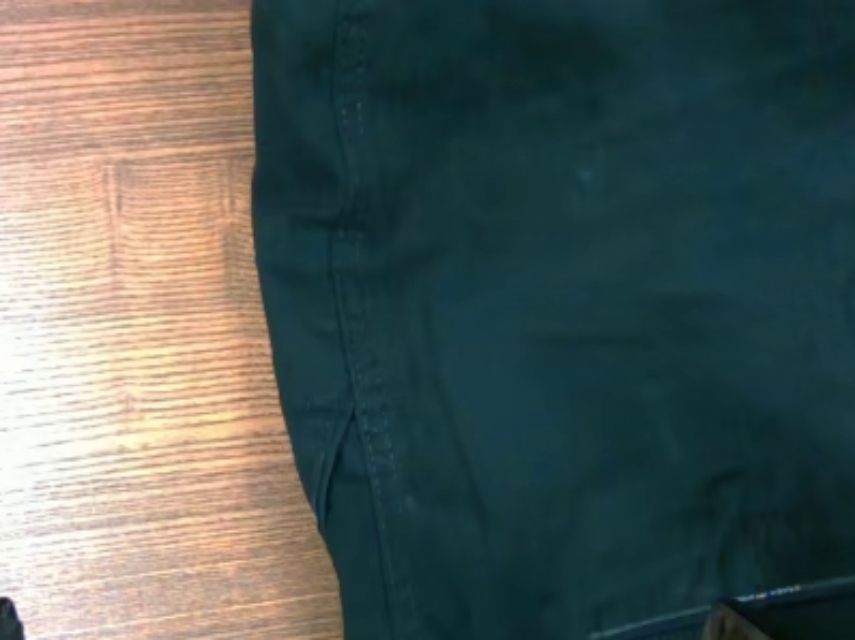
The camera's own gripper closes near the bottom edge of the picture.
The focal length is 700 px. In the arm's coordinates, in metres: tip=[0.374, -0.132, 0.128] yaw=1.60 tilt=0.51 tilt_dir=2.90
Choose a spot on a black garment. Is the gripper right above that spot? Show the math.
Black garment: pixel (656, 224)
Where the gripper would land: (305, 504)
Gap right in the picture ≈ 0.125 m
Gap up in the picture ≈ 0.098 m
Picture right, in the arm's axes = (cos(yaw), sin(yaw)) = (cos(1.60), sin(1.60)) = (-0.029, 1.000)
Picture up, in the arm's axes = (-sin(yaw), cos(yaw)) = (-1.000, -0.029)
Move = gap right * picture right + gap up * picture up = 0.125 * (-0.029, 1.000) + 0.098 * (-1.000, -0.029) = (-0.102, 0.122) m
Goal = tip + move = (0.374, -0.132) + (-0.102, 0.122) = (0.272, -0.010) m
Distance to move = sqrt((-0.102)^2 + 0.122^2) = 0.159 m
Lined up (within 0.02 m)? 0.159 >= 0.02, so no
